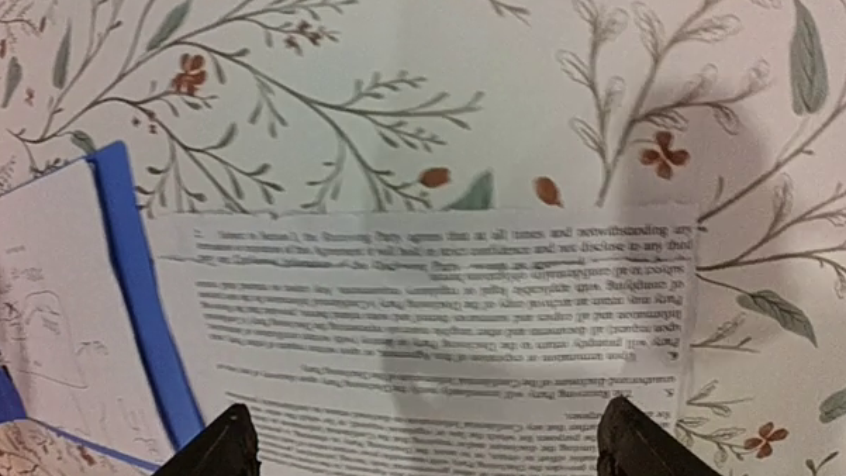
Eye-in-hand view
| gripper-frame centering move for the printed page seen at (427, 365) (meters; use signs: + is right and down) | 0.001, 0.023 |
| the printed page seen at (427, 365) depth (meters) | 0.142 |
